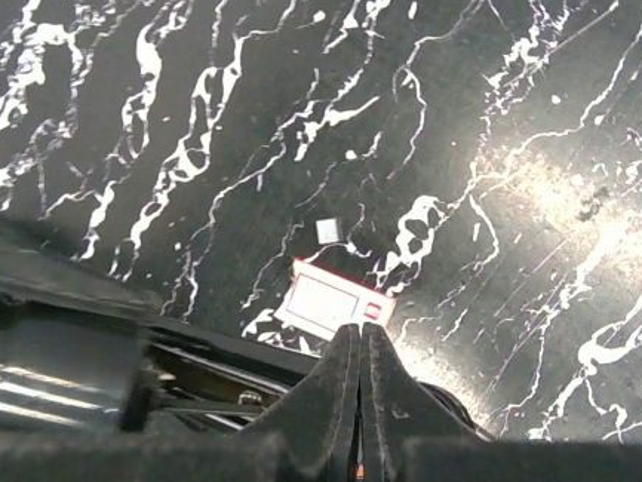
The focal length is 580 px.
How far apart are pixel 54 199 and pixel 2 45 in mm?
120

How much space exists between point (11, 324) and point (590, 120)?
0.318m

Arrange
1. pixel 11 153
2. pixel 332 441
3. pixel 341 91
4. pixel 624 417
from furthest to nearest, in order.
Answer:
pixel 11 153
pixel 341 91
pixel 624 417
pixel 332 441

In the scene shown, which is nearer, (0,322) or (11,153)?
(0,322)

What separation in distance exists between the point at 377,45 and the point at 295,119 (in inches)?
2.70

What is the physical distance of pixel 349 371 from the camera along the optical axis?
10.9cm

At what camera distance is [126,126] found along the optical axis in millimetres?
413

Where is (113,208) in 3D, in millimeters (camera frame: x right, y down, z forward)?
(-143, -22, 417)

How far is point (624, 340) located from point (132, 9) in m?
0.383

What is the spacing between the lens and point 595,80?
0.326 metres

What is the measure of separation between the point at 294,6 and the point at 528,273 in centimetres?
22.3

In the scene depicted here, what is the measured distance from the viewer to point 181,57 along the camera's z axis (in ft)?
1.317

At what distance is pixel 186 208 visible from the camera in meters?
0.400

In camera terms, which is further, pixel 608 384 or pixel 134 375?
pixel 608 384

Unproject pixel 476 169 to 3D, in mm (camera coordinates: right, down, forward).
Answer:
(94, -43, 345)

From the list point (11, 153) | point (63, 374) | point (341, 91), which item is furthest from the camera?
point (11, 153)

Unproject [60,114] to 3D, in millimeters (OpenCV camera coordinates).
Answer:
(-184, -89, 429)

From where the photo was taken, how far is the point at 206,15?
0.396m

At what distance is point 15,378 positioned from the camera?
96 millimetres

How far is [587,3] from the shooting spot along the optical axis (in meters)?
0.327

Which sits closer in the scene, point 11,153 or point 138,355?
point 138,355

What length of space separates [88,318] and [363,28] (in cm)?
30.5

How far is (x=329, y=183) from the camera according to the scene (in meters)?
0.371
